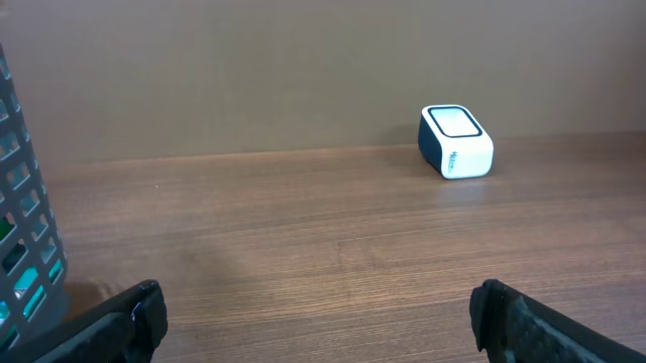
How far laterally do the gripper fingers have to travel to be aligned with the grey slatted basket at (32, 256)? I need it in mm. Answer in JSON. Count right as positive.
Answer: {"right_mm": -229}
